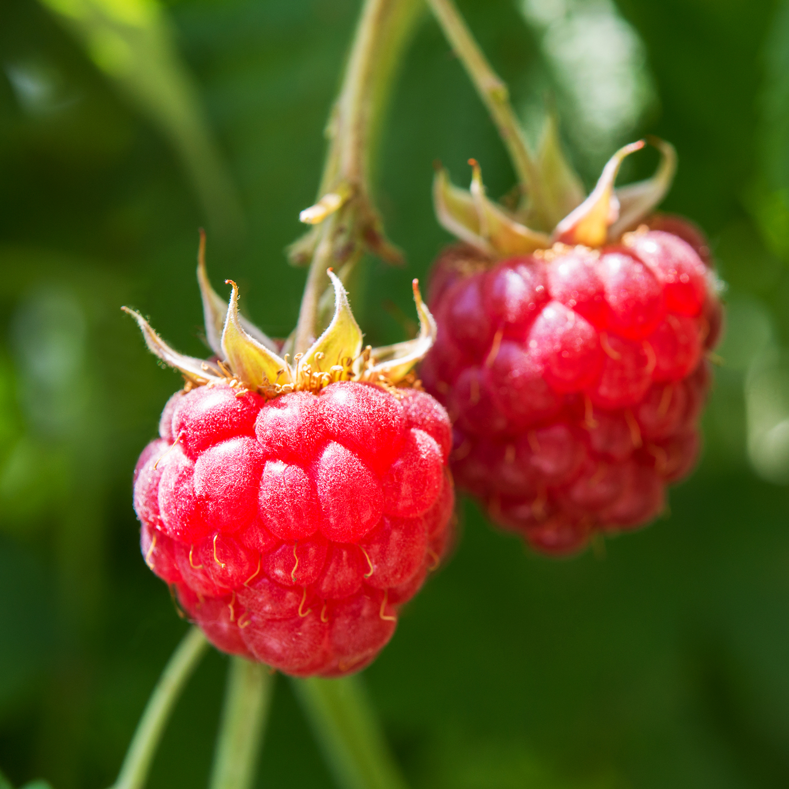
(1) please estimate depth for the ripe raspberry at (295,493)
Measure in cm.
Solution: The ripe raspberry at (295,493) sits about 8.5 centimetres away.
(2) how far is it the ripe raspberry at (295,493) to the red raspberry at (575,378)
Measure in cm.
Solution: Estimated: 2.5 centimetres.
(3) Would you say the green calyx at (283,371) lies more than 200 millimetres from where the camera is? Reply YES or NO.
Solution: NO
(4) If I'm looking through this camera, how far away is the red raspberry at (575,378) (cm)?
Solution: 10.0 centimetres or so.
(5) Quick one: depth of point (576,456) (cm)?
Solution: Around 10.4 centimetres.
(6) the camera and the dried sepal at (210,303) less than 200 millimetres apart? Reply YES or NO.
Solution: YES
